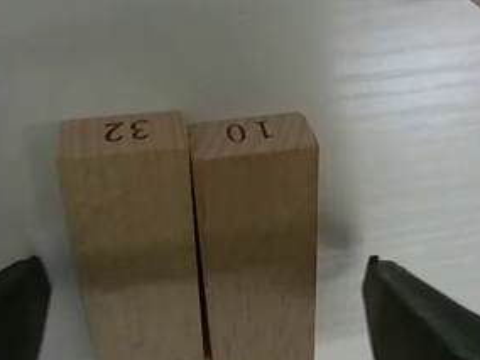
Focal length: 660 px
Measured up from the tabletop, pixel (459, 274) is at 0.0 cm.
